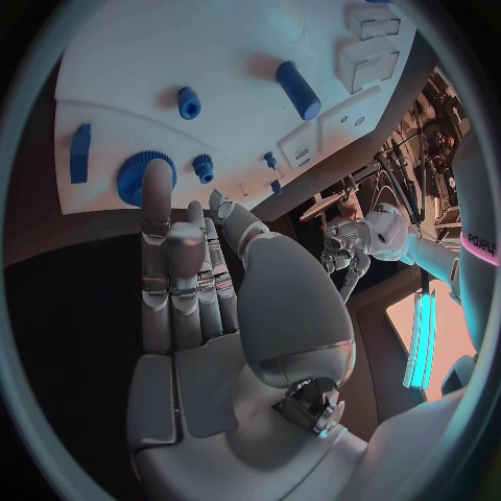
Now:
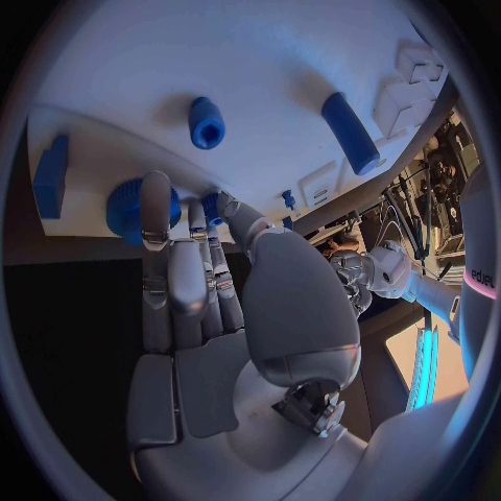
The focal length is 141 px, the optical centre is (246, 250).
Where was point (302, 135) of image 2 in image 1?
[267, 100]
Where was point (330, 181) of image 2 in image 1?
[308, 140]
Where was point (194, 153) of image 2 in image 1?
[184, 124]
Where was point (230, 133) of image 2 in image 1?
[206, 106]
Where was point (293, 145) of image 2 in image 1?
[262, 110]
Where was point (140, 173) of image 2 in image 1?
[144, 148]
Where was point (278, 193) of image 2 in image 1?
[260, 156]
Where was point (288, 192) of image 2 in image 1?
[269, 154]
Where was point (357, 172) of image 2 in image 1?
[303, 117]
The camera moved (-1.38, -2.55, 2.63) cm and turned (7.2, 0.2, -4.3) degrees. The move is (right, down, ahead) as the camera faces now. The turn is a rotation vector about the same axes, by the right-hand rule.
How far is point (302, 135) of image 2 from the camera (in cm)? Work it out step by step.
Match in image 1: (267, 100)
Lens distortion: too large to triangulate
Depth: about 8.2 cm
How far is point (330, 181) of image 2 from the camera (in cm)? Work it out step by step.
Match in image 1: (308, 140)
Lens distortion: too large to triangulate
Depth: about 16.2 cm
